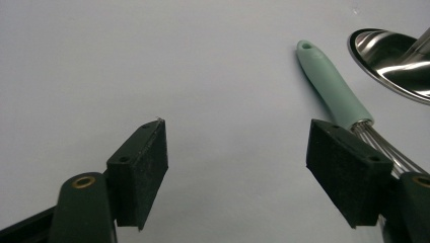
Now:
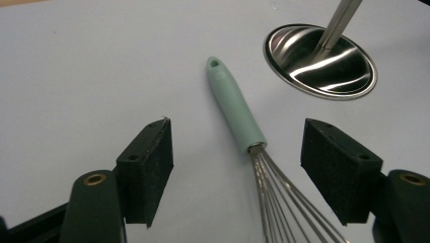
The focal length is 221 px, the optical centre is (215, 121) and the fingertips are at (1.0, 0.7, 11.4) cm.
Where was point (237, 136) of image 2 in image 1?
[335, 112]
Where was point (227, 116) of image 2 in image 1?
[324, 93]
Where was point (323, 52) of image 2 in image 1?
[415, 55]
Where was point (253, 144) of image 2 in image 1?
[358, 120]
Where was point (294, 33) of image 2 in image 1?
[380, 35]
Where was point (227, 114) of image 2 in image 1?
[324, 91]
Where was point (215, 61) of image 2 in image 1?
[307, 44]
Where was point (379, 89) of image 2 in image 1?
out of view
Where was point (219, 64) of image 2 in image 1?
[312, 47]
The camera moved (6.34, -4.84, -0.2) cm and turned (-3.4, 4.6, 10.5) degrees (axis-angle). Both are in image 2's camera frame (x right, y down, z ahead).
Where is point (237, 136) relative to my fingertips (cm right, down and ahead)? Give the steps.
Same point in image 1: (335, 112)
Lens distortion: small
With the camera's turn undone = (335, 112) rotated by (3.4, -4.6, -10.5) degrees = (309, 80)
Shift in x = 309 - 237 = 72 px
Pixels from centre = 309 - 215 = 94 px
Depth = (focal length * move right - pixels from centre * move ahead) / shift = (221 * 6.34 - 94 * (-0.2)) / 72 = (1401.14 - (-18.8)) / 72 = 1419.94 / 72 = 19.7 cm
Right of the camera = (x - centre x) * depth / focal length = (237 - 215) * 19.7 / 221 = 2.0 cm
Down from the camera = (y - centre y) * depth / focal length = (136 - 121) * 19.7 / 221 = 1.3 cm
From the fingertips = (right, down, depth) - fingertips = (2.0, 1.3, 19.7) - (1.0, 0.7, 11.4) = (1.0, 0.6, 8.3) cm
Between the fingers? no
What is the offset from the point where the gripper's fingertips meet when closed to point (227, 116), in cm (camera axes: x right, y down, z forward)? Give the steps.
Same point in image 1: (324, 93)
Lens distortion: small
With the camera's turn undone = (324, 93) rotated by (3.4, -4.6, -10.5) degrees = (296, 63)
Shift in x = 296 - 227 = 69 px
Pixels from centre = 296 - 215 = 81 px
Depth = (focal length * move right - pixels from centre * move ahead) / shift = (221 * 6.34 - 81 * (-0.2)) / 69 = (1401.14 - (-16.2)) / 69 = 1417.34 / 69 = 20.5 cm
Right of the camera = (x - centre x) * depth / focal length = (227 - 215) * 20.5 / 221 = 1.1 cm
Down from the camera = (y - centre y) * depth / focal length = (116 - 121) * 20.5 / 221 = -0.5 cm
From the fingertips = (right, down, depth) - fingertips = (1.1, -0.5, 20.5) - (1.0, 0.7, 11.4) = (0.1, -1.2, 9.1) cm
Between the fingers? no
